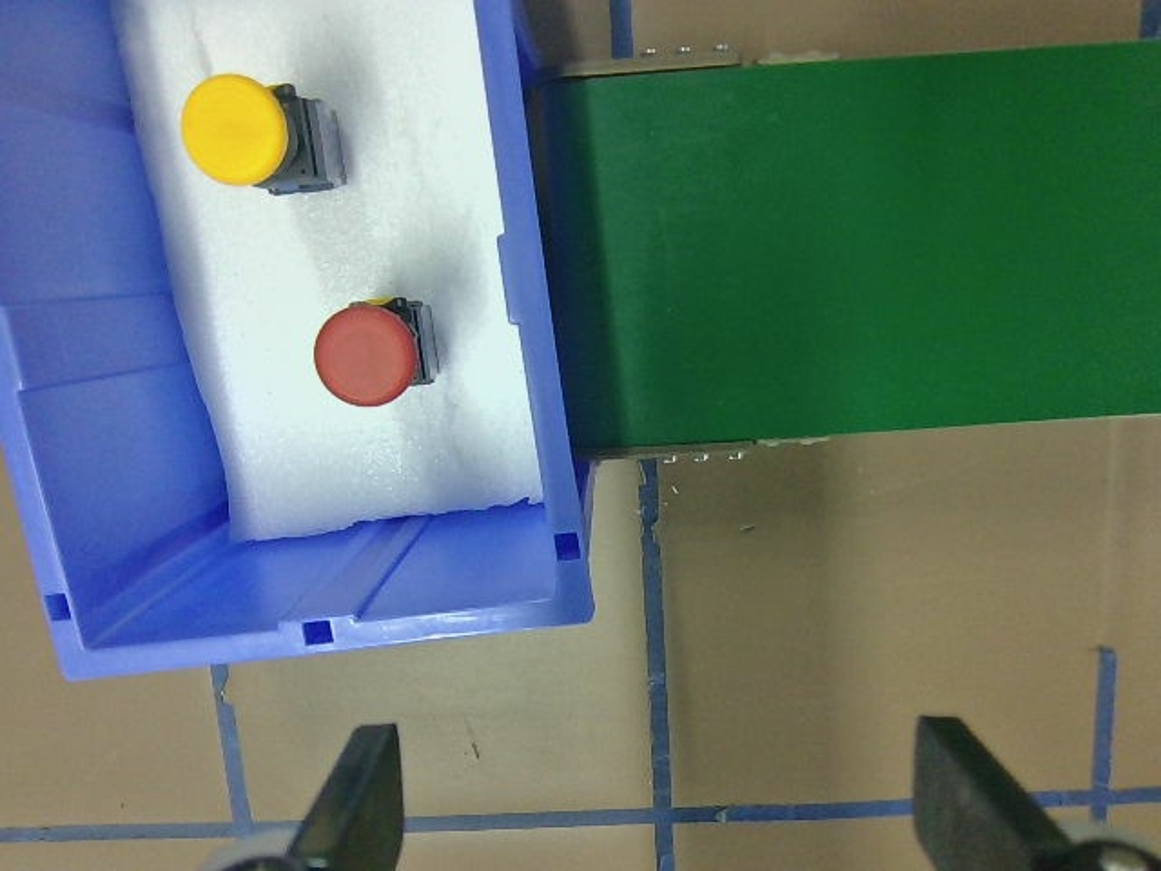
If the left half of the photo were blacked out, could you still see the yellow cap at (x=236, y=135)?
=> no
To centre the yellow cap at (x=236, y=135), which direction would be productive to pan, right or left?
=> left
